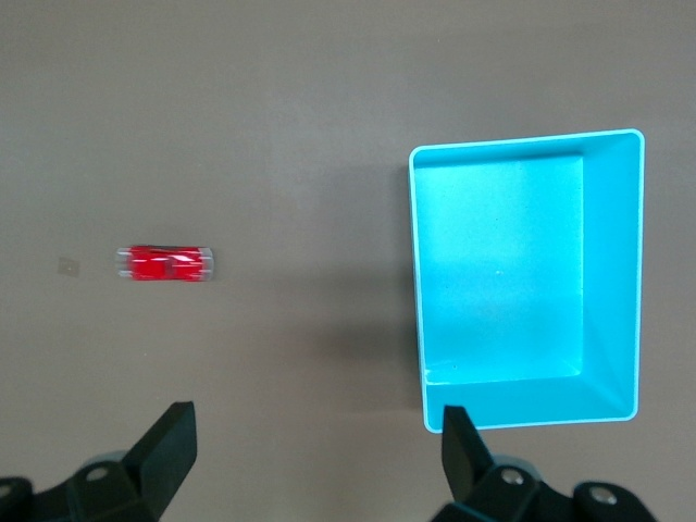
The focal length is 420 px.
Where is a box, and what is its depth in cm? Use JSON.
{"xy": [527, 278], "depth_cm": 54.9}
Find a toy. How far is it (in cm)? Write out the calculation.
Pixel: (164, 264)
Opposite edges: (117, 262), (213, 264)
Span in pixels = √((213 - 117)² + (264 - 262)²) = 96 px
Real span ≈ 13.0 cm
Distance from the camera = focal length · real span / span in pixels = 420 · 13.0 / 96 = 56.9 cm
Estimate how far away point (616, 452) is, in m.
0.581
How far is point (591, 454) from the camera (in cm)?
58.2
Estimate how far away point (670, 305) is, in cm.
54.8
